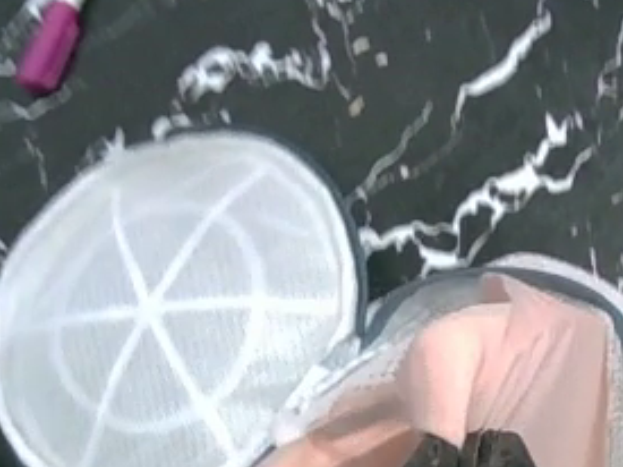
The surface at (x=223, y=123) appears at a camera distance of 0.44 m.
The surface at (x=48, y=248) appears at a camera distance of 0.43 m.
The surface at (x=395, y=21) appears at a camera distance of 0.44 m.
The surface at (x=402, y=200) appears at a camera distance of 0.41 m.
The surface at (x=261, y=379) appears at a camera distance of 0.38 m.
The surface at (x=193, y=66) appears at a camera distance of 0.45 m.
